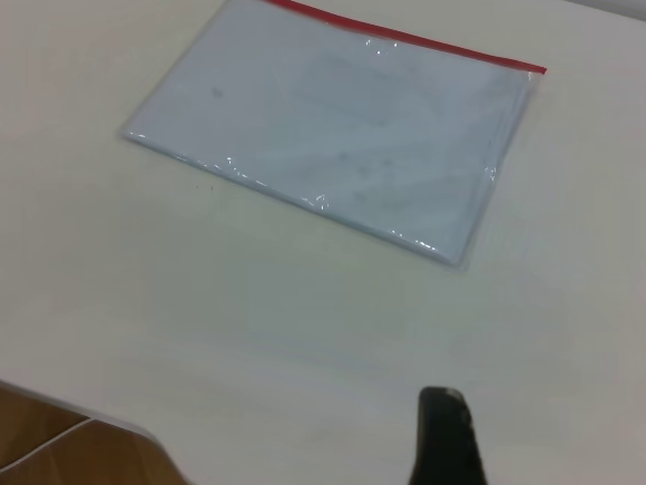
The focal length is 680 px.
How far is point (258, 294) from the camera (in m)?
0.52
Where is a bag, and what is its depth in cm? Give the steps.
Location: (322, 133)
Edge pixels: (189, 47), (500, 168)
Apparent size = √((500 - 189)² + (168 - 47)²) = 334 px
Real size ≈ 31.4 cm
Distance = focal length · real size / apparent size = 680 · 31.4 / 334 = 63.9 cm
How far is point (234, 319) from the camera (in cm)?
50.6
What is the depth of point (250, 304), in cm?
51.3
